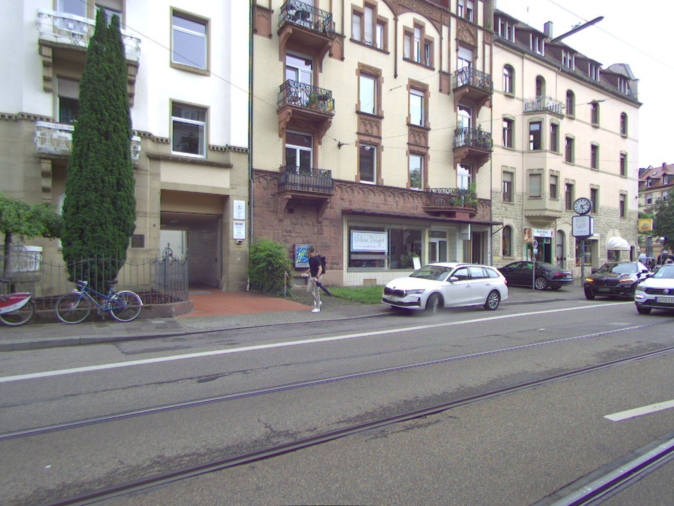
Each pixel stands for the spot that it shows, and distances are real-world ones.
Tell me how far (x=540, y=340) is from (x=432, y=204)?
16.5 m

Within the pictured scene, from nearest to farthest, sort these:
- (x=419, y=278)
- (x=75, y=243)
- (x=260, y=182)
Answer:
1. (x=75, y=243)
2. (x=419, y=278)
3. (x=260, y=182)

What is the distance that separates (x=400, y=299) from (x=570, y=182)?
27071mm

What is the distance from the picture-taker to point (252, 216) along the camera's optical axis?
707 inches

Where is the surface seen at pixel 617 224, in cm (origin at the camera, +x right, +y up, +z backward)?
(2464, 235, -3698)

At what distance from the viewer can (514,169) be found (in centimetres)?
2847

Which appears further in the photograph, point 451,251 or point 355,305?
point 451,251

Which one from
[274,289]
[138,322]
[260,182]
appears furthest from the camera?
[260,182]

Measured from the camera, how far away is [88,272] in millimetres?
9857

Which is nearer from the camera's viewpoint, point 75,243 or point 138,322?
point 138,322

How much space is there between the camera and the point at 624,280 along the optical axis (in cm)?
1777

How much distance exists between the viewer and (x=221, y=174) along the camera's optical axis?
16966 millimetres

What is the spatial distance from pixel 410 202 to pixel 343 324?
1479cm

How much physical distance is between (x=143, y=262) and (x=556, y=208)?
2687 cm

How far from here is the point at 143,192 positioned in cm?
1522

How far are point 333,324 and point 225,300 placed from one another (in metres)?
4.94

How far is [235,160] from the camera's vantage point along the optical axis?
17.3 m

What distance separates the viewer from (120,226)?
10287mm

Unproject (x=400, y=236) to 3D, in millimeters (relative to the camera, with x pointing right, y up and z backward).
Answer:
(4471, 1078, -29219)

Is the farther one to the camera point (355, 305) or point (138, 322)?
point (355, 305)

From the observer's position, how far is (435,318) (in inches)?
414

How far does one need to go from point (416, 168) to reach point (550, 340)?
1800 centimetres

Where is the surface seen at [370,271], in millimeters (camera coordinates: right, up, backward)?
(1717, -931, -21563)
